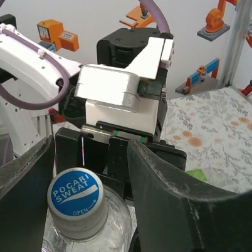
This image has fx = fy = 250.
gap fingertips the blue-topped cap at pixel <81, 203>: 4.0 centimetres
